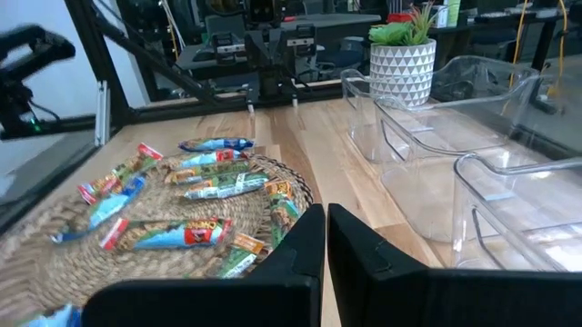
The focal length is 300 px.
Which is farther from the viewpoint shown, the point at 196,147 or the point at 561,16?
the point at 561,16

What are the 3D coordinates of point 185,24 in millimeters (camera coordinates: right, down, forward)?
(-1048, -1376, 2892)

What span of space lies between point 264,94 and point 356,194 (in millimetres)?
423

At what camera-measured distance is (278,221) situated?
1.025ft

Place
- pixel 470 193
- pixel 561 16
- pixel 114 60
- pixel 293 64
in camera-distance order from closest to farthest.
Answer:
1. pixel 470 193
2. pixel 293 64
3. pixel 114 60
4. pixel 561 16

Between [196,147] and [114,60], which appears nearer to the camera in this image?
[196,147]

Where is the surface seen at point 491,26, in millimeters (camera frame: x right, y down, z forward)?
(1545, -1073, 2275)

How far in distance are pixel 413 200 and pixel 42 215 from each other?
0.486 meters

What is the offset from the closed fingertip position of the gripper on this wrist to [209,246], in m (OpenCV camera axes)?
(-0.098, 0.068, 0.201)

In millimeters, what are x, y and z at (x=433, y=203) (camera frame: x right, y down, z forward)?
(166, 46, 347)

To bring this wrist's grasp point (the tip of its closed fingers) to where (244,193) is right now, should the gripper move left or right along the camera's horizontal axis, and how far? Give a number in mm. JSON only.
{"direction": "left", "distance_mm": 74}

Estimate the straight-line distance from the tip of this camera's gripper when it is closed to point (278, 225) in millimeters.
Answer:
205

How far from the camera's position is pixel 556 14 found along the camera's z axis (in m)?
2.252

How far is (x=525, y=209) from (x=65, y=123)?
36.71 inches

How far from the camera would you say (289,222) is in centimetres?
31.1

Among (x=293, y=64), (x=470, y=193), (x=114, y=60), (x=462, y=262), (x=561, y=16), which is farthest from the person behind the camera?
(x=561, y=16)

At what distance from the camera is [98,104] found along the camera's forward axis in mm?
638

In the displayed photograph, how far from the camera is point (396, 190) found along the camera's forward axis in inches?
14.66

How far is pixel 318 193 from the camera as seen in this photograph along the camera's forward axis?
39.3cm

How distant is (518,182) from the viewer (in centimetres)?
37.1

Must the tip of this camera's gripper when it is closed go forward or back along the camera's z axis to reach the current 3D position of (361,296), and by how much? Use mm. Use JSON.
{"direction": "back", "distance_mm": 46}

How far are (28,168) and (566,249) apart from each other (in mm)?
790

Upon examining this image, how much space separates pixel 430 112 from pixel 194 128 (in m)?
0.501

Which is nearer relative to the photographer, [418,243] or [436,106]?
[418,243]

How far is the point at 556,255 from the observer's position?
268 mm

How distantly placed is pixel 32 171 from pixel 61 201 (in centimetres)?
17.0
